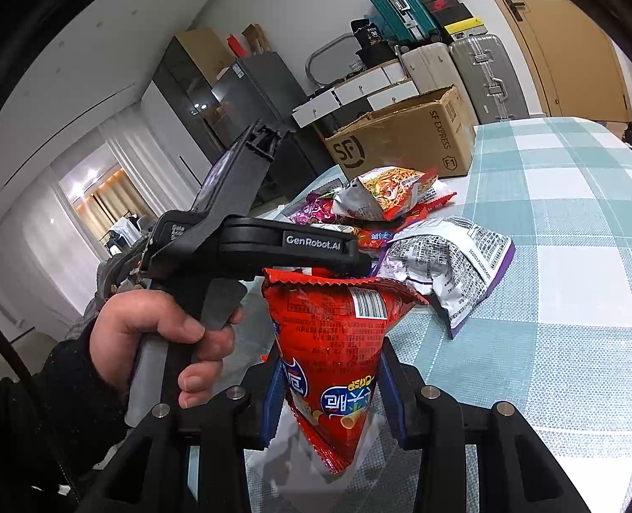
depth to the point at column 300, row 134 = 2194 mm.
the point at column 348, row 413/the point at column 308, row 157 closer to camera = The point at column 348, row 413.
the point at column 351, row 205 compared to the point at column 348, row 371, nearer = The point at column 348, row 371.
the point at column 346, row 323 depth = 94 mm.
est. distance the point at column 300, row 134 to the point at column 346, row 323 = 2404 mm.
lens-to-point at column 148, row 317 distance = 106 mm.
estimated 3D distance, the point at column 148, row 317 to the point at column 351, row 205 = 222 mm.
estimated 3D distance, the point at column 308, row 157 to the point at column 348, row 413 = 2419 mm.
